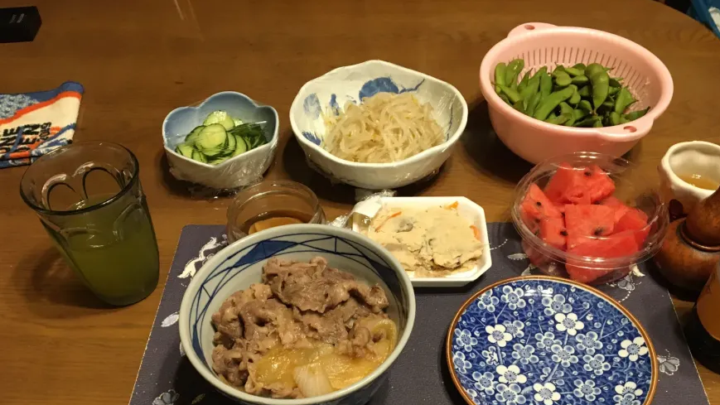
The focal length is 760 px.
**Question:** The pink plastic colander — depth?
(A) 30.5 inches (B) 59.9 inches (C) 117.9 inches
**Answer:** A

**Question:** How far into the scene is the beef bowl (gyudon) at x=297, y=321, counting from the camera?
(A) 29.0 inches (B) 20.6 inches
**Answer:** B

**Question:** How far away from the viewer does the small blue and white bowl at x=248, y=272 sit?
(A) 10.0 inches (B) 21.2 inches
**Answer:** B

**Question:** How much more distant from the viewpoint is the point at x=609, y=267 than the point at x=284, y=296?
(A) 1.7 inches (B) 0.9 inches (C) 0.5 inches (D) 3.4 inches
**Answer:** D

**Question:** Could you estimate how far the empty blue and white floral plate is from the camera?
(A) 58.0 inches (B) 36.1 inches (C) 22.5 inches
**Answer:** C

